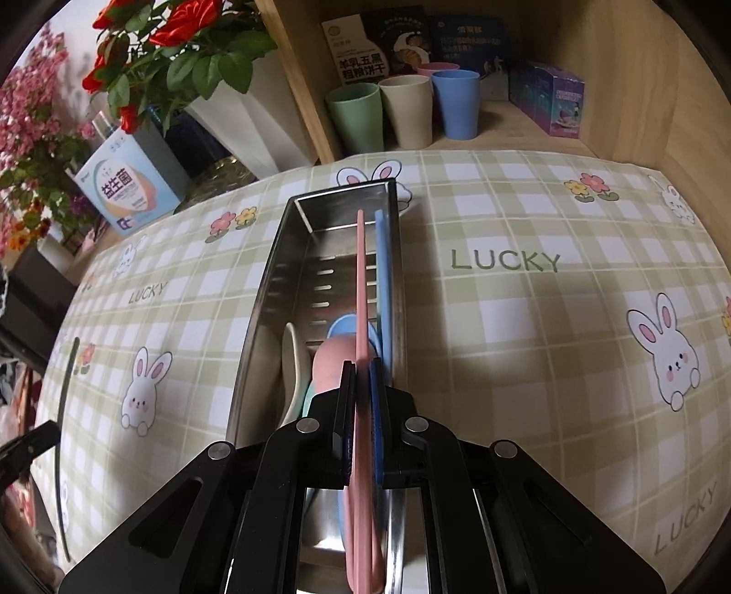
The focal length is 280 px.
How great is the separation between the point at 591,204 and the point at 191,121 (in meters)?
0.708

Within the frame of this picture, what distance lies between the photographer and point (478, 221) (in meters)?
0.224

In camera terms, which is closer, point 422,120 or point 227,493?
point 227,493

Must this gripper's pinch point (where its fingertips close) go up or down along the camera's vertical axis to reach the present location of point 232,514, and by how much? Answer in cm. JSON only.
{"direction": "down", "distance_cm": 1.8}

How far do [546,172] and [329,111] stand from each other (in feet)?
0.894

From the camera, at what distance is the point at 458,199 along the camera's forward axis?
0.805 ft

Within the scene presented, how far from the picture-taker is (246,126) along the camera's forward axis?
0.941 ft

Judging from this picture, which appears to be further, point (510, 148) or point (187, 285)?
point (510, 148)

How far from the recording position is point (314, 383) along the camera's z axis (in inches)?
5.88

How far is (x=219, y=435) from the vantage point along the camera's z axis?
0.172 meters

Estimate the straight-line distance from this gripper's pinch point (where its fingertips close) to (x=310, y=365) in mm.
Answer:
51

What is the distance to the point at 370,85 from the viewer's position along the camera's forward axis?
292 millimetres

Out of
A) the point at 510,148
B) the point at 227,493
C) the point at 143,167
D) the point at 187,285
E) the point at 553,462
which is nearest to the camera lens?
the point at 227,493

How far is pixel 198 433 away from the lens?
0.577 ft

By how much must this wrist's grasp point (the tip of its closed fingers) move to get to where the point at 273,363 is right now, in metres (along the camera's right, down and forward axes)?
(-0.058, 0.002, 0.047)

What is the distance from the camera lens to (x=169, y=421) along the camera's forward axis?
0.186 m

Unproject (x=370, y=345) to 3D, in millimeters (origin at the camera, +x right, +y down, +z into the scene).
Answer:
(5, 21, 139)

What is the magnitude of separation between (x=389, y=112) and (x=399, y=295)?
300mm

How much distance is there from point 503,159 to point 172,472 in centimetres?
46.0

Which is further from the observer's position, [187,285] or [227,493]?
[187,285]

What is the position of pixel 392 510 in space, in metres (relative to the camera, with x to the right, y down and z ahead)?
(0.013, 0.088, 0.096)

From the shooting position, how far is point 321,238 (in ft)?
0.845

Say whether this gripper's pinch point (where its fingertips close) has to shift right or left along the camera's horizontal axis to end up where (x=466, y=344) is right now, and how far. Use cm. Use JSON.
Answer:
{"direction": "right", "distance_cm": 6.6}

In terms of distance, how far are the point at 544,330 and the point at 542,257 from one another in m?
0.066

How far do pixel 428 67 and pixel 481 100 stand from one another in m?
0.187

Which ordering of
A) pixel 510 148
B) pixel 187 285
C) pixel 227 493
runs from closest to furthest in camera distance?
pixel 227 493, pixel 187 285, pixel 510 148

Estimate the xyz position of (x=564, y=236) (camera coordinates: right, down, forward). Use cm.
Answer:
(17.6, -5.8, 19.4)
